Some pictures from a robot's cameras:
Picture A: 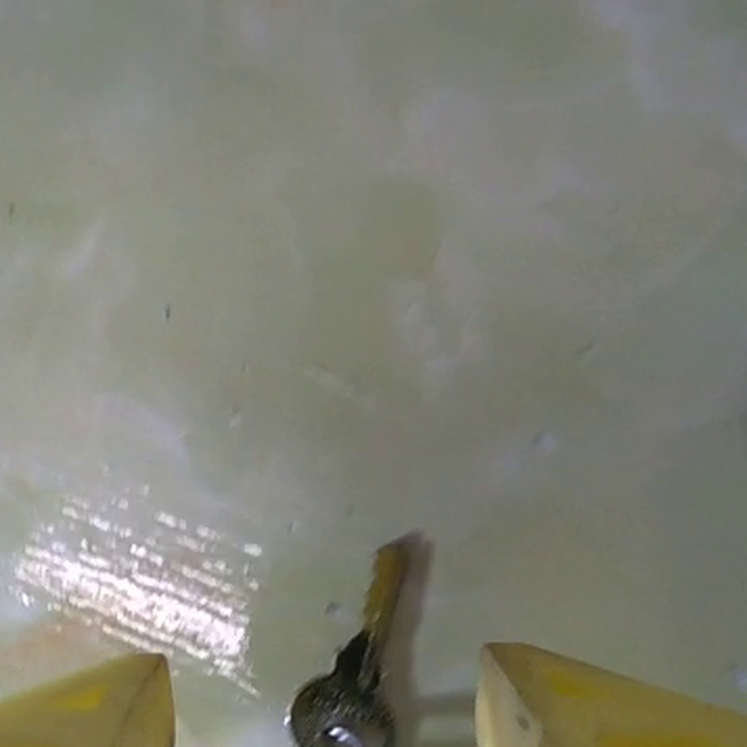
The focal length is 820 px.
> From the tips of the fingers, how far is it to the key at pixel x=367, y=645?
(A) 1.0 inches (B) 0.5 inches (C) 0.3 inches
A
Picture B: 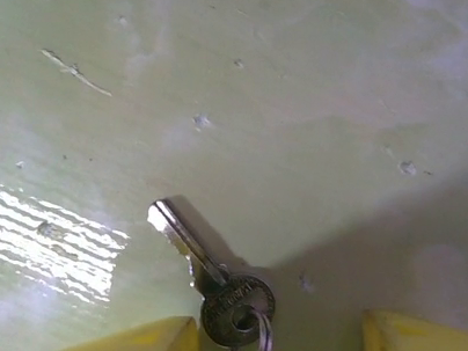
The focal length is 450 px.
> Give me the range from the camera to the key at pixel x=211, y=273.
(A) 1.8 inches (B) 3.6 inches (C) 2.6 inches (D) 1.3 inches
B
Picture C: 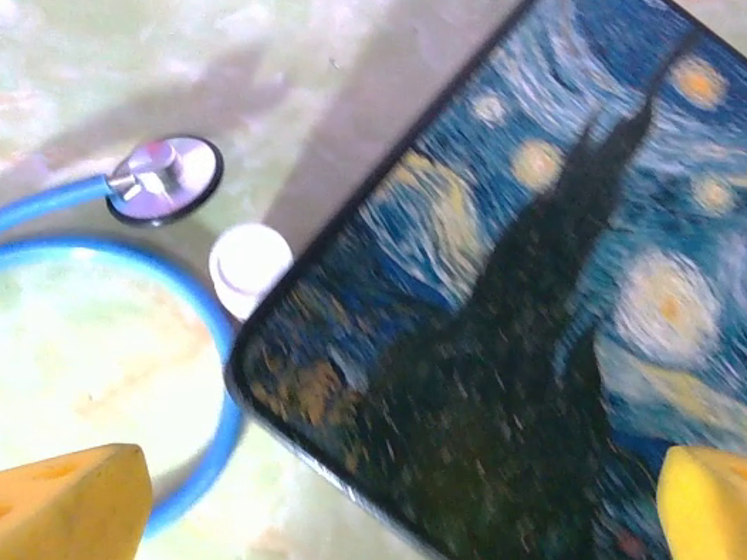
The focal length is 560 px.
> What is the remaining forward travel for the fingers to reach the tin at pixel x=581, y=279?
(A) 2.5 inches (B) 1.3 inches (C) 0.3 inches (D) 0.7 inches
A
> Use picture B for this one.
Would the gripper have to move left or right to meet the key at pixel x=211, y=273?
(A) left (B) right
A
